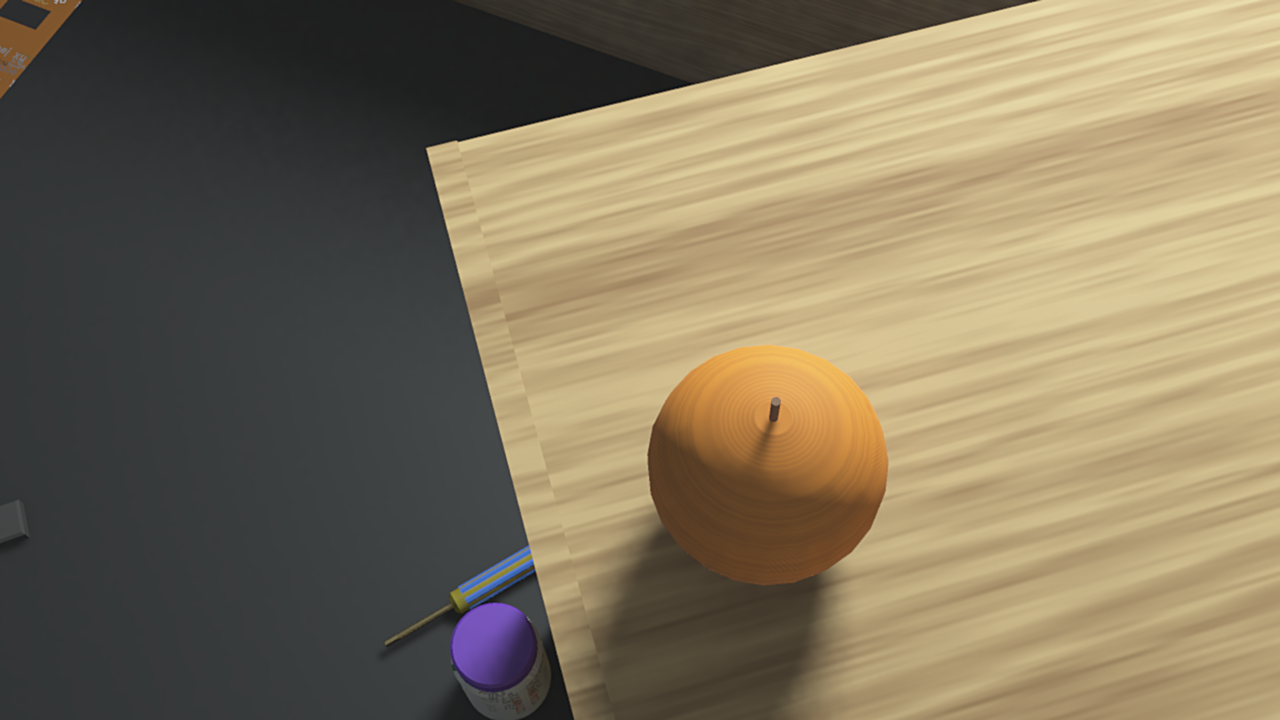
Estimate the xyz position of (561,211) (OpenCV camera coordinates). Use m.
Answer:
(-0.027, -0.051, 0.460)

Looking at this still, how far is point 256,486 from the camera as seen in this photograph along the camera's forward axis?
1037 mm

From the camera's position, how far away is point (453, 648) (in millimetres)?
879

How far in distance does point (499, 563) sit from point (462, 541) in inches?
1.55

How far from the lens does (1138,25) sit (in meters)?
0.491

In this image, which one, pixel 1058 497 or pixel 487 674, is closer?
pixel 1058 497

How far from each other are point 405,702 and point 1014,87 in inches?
25.99

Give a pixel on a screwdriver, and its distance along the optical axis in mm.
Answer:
(479, 589), 976 mm

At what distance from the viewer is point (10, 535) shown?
1.011m

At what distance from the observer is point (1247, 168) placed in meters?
0.461

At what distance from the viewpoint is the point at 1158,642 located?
387 millimetres

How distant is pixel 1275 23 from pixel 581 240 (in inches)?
10.51

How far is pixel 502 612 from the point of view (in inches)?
35.00

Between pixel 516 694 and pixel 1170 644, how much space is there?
1.871 ft

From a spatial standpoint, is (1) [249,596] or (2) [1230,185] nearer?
(2) [1230,185]

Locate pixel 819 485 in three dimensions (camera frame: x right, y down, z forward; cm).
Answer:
(4.7, 3.3, 35.1)

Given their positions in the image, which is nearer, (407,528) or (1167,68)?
(1167,68)

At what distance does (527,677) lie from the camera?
886 millimetres
